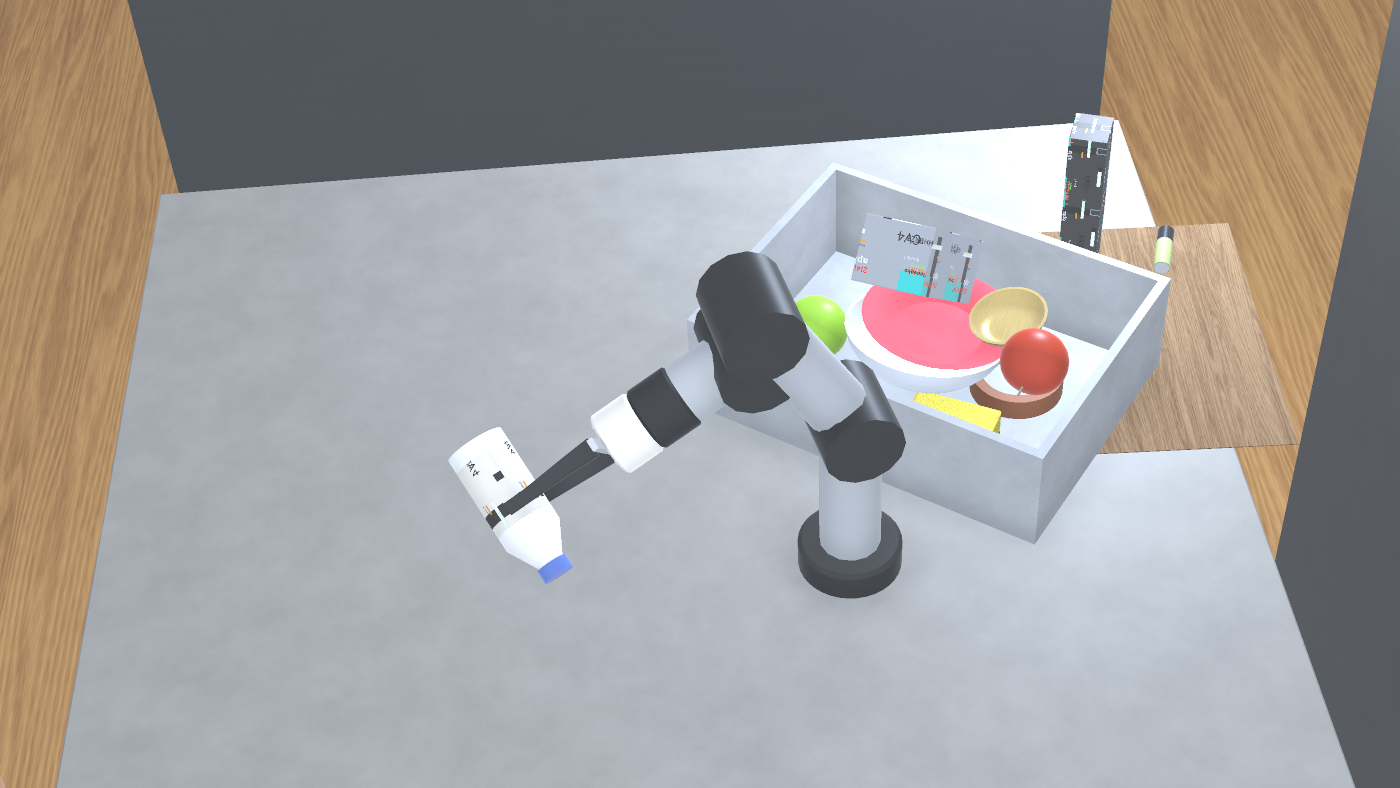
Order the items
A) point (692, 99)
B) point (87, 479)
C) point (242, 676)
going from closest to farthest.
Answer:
point (242, 676), point (692, 99), point (87, 479)

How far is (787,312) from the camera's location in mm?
1812

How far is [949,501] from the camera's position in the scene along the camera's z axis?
2.150 metres

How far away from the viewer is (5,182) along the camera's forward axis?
408.3 centimetres

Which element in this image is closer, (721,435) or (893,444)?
(893,444)

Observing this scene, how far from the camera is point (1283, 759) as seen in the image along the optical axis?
1922 millimetres

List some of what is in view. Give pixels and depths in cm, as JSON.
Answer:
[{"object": "bowl", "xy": [1007, 314], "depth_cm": 224.1}, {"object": "battery", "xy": [1163, 249], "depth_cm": 240.4}]

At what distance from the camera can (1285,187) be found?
3.908m

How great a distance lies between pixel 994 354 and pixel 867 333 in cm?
14.4

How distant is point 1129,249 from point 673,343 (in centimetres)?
53.2

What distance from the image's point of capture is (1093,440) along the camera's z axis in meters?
2.174

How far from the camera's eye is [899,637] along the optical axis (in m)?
2.043

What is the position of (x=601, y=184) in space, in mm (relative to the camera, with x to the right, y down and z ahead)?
(-117, -249, 2563)

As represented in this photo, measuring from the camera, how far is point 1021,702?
1.981 meters

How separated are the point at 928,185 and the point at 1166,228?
0.284m

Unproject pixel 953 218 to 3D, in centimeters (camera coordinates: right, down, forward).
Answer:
(27.3, -18.9, 231.7)

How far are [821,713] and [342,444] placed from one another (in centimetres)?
61.3

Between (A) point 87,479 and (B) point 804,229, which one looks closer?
(B) point 804,229
